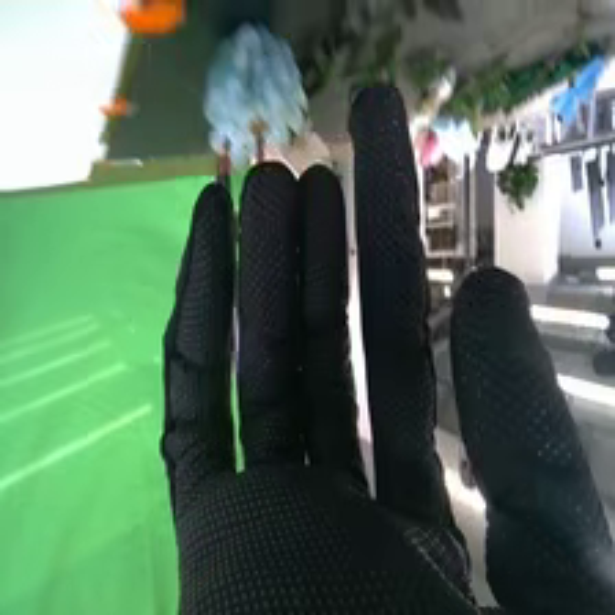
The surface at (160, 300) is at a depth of 120.8 centimetres.
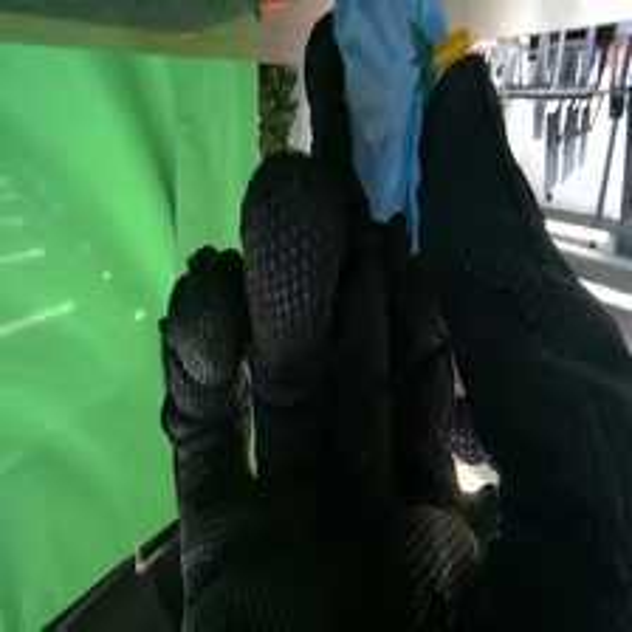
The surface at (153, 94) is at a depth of 108.2 centimetres.
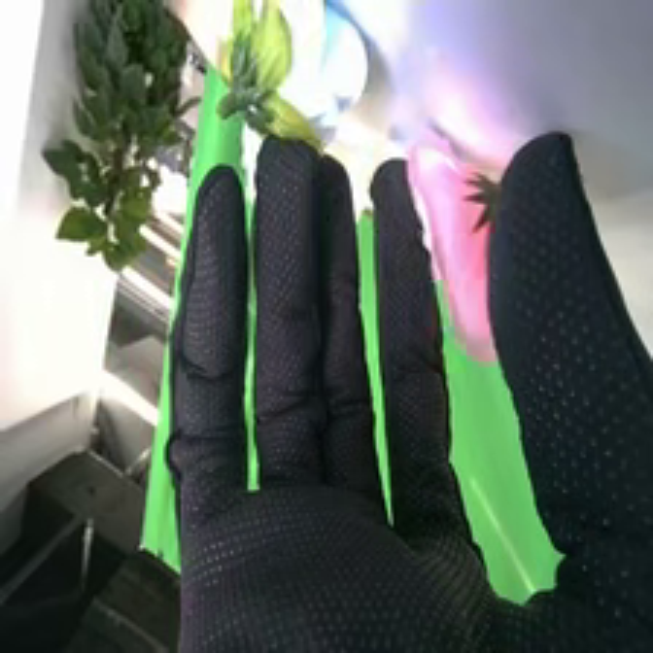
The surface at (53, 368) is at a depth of 285.2 centimetres.
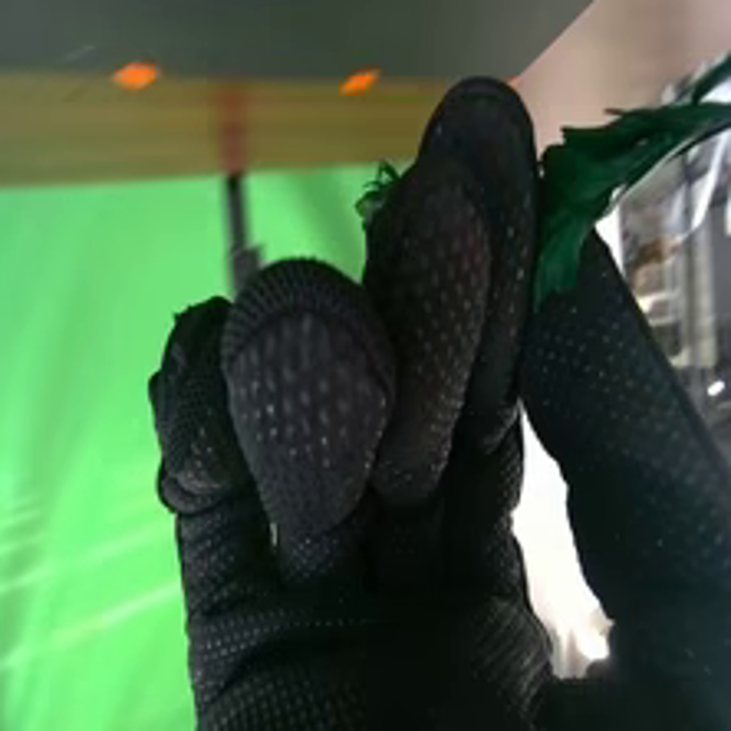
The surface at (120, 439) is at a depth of 103.0 centimetres.
